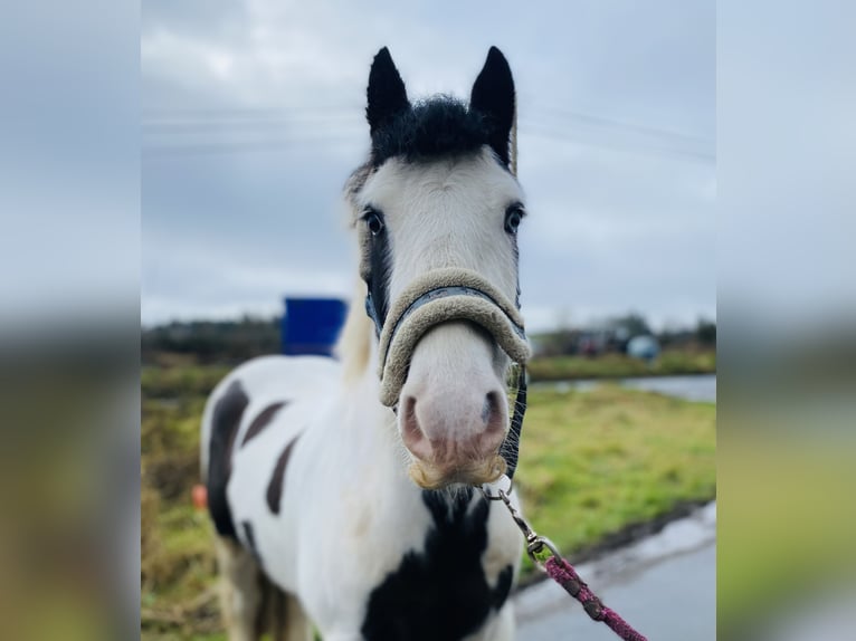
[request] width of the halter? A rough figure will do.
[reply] about 19 centimeters
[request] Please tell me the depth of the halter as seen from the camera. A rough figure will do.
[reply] about 91 centimeters
